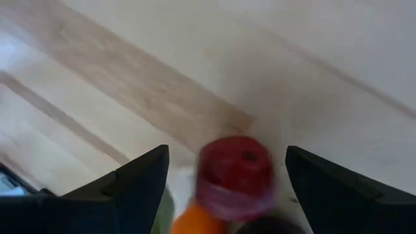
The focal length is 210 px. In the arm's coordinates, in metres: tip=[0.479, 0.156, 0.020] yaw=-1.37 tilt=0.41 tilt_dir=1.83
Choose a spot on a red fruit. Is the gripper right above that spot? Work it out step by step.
Red fruit: at (235, 172)
Going straight down, the gripper lands at: (232, 148)
Offset right in the image ~ 0.004 m
Offset up in the image ~ -0.009 m
Image right, in the arm's axes = (cos(yaw), sin(yaw)) = (cos(-1.37), sin(-1.37)) = (0.199, -0.980)
Image up, in the arm's axes = (-sin(yaw), cos(yaw)) = (0.980, 0.199)
Move = offset right * image right + offset up * image up = 0.004 * (0.199, -0.980) + (-0.009) * (0.980, 0.199) = (-0.008, -0.006) m
New position = tip + move = (0.479, 0.156) + (-0.008, -0.006) = (0.471, 0.150) m
Length of the move = sqrt((-0.008)**2 + (-0.006)**2) = 0.010 m
Lined up (within 0.02 m)? 0.010 < 0.02, so yes
